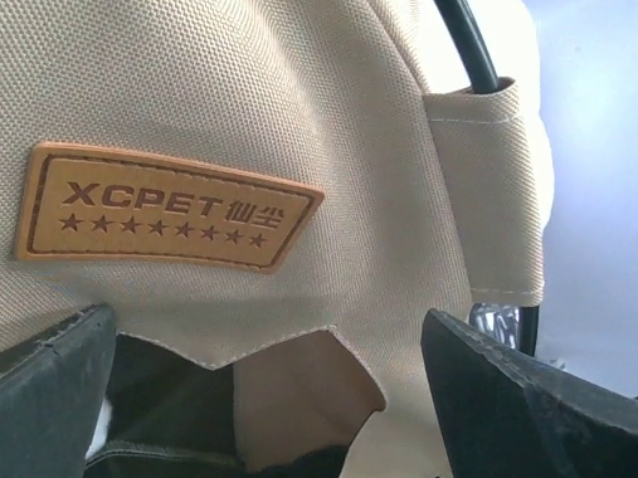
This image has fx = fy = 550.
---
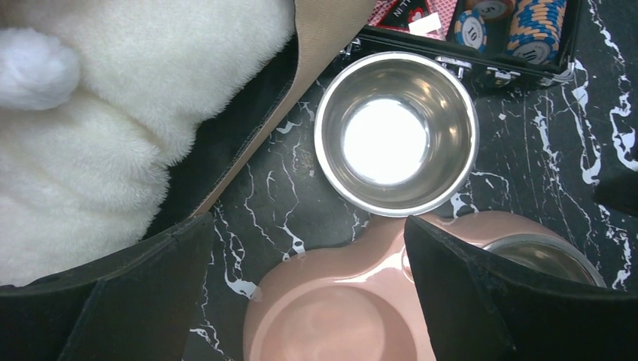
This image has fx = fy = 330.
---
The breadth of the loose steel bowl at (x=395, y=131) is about 5.2 inches.
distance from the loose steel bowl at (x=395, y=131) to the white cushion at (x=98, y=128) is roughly 9.2 inches
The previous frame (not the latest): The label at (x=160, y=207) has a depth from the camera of 5.1 inches.
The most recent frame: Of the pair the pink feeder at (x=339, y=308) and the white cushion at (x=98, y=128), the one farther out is the pink feeder.
